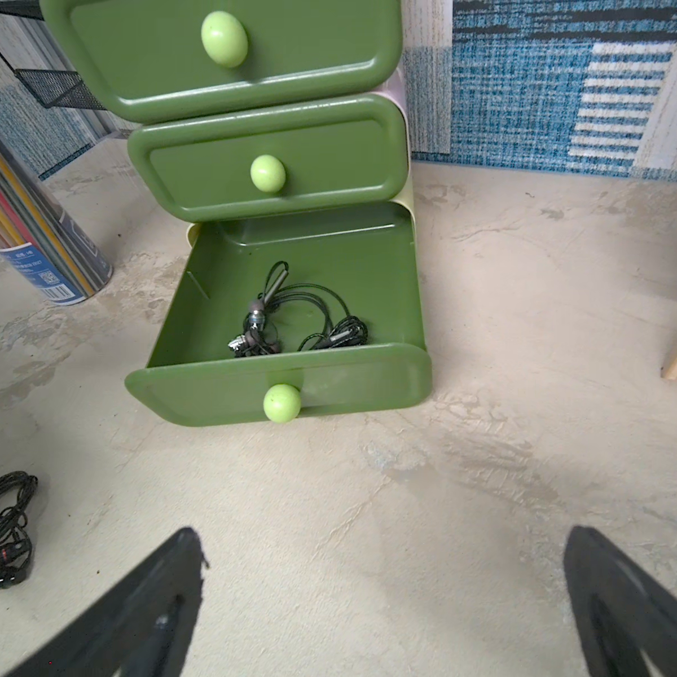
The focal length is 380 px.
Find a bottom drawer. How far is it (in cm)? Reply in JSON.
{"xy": [348, 250], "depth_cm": 39.1}
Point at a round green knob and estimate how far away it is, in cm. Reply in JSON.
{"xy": [224, 36], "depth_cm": 21.0}
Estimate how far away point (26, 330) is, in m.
0.387
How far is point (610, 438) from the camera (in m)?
0.251
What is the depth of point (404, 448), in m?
0.266
